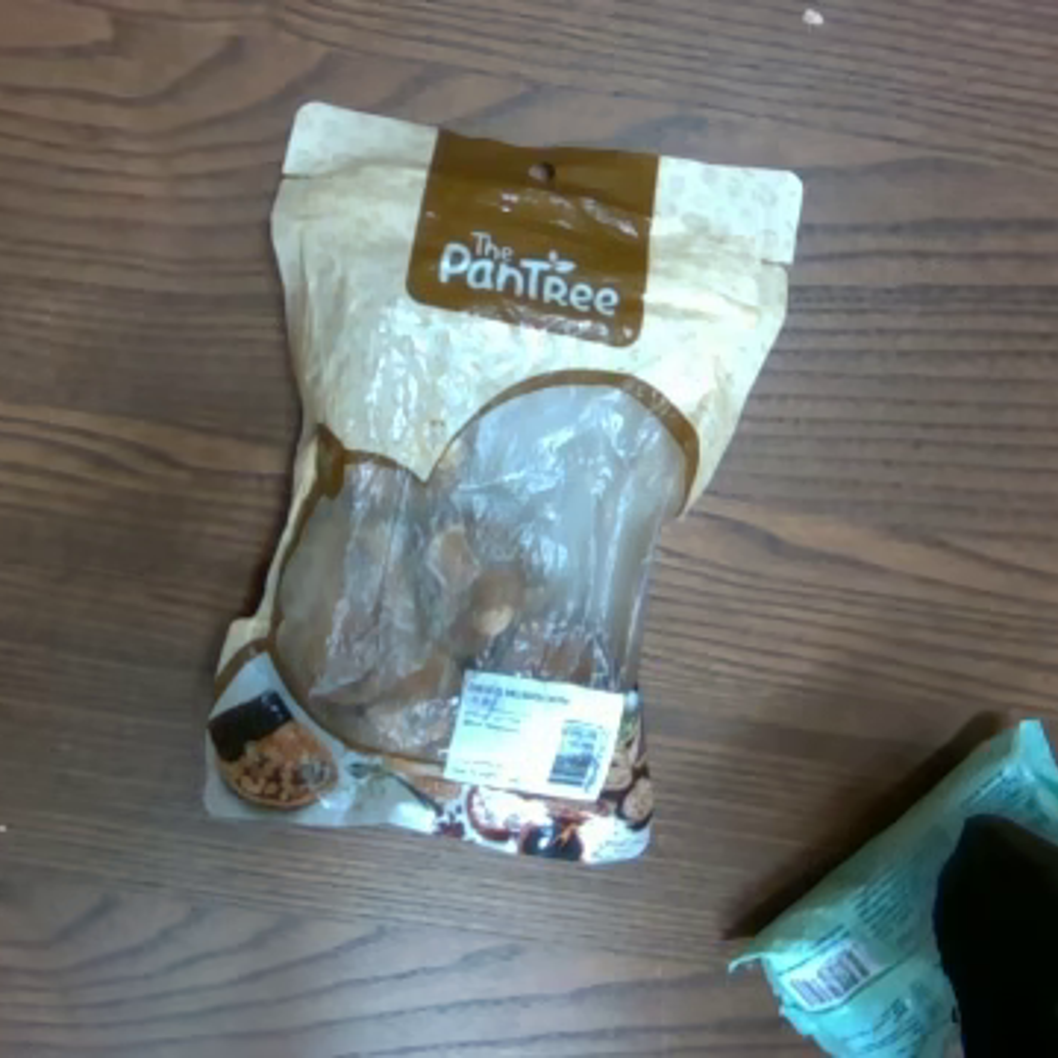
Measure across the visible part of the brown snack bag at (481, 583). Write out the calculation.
True span ~ 21.8 cm
Edge pixels: (445, 833), (546, 147)
Span in the image = sqrt((546 - 445)**2 + (833 - 147)**2) = 693 px
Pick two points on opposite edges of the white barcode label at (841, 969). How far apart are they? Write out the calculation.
True span ~ 2.7 cm
Edge pixels: (796, 996), (867, 955)
Span in the image = sqrt((867 - 796)**2 + (996 - 955)**2) = 82 px
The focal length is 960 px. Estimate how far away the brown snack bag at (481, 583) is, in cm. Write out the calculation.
Distance from the camera = focal length * true span / span in the image = 960 * 21.8 / 693 = 30.2 cm
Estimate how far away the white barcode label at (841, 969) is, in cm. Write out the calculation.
Distance from the camera = focal length * true span / span in the image = 960 * 2.7 / 82 = 31.6 cm
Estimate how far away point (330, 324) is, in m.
0.280
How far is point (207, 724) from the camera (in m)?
0.301
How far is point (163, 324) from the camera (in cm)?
30.6
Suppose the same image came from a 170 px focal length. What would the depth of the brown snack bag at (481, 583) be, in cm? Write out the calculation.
Distance from the camera = focal length * true span / span in the image = 170 * 21.8 / 693 = 5.3 cm
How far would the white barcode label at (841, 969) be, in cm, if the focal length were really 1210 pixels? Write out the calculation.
Distance from the camera = focal length * true span / span in the image = 1210 * 2.7 / 82 = 39.8 cm
